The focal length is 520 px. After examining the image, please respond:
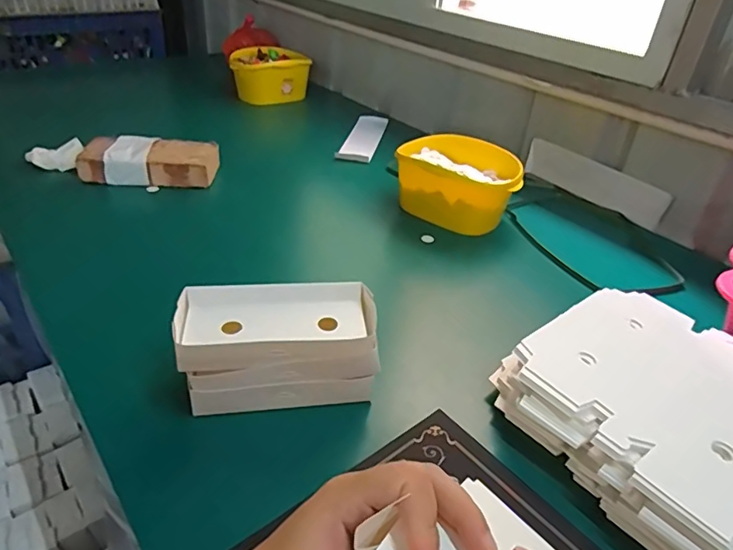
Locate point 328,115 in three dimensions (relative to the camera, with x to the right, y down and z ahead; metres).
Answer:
(-0.112, -0.467, 1.519)

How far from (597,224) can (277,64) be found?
890mm

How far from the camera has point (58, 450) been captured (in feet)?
2.654

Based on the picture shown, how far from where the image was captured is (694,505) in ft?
1.335

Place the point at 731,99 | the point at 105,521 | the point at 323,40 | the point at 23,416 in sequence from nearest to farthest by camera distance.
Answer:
the point at 105,521, the point at 731,99, the point at 23,416, the point at 323,40

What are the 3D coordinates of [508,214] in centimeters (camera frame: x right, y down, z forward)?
(25.2, -10.7, 92.5)

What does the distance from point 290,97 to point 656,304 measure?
3.687 ft

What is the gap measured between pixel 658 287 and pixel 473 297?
1.034 feet

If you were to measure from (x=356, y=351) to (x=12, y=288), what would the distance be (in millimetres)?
649

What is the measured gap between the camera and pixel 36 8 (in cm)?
168.2

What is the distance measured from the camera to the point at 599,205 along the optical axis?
3.286ft

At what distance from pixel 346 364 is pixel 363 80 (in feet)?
3.639

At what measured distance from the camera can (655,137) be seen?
875 mm

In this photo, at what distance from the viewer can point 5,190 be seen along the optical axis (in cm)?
99.2

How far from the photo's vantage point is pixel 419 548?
23.0 cm

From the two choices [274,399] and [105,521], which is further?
[105,521]

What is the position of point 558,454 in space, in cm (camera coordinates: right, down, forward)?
(19.3, 18.1, 52.2)

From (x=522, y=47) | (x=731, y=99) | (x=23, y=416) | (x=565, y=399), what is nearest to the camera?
(x=565, y=399)

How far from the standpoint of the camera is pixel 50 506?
0.735m

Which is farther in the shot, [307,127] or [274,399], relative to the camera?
[307,127]

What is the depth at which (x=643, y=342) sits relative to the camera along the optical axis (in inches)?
21.81

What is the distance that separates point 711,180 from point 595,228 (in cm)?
19.0

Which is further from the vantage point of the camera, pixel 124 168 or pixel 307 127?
pixel 307 127
